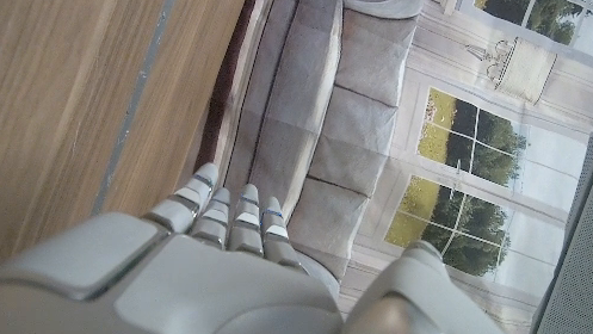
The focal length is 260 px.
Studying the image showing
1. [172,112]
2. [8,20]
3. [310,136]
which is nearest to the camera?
[8,20]

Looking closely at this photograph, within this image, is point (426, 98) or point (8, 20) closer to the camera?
point (8, 20)

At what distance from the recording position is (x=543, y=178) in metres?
0.612

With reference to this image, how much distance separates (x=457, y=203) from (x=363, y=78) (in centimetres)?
32.7

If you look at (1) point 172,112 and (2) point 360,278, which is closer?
(1) point 172,112

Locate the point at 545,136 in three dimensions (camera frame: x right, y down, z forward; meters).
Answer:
(0.589, -0.065, 0.631)

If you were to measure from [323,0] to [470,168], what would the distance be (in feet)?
1.538

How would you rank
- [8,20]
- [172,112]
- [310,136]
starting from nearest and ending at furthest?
[8,20]
[172,112]
[310,136]

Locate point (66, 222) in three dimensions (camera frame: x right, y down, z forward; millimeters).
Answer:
(-227, 51, 259)

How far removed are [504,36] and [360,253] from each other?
570mm

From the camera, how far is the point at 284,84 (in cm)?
57.5

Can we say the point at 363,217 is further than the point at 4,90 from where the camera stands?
Yes

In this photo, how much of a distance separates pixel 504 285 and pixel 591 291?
3.062 feet

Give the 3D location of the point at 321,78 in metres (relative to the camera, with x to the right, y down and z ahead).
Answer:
(0.053, -0.171, 0.575)

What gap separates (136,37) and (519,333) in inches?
36.06

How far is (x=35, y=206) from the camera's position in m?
0.215

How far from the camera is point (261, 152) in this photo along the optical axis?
58.4cm

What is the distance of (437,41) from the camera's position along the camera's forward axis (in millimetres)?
627

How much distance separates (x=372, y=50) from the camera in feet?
1.999

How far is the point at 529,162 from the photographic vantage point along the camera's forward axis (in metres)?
0.614

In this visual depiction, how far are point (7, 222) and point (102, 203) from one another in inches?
4.63

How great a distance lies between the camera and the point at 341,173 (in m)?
0.584

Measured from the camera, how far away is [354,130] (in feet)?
1.872
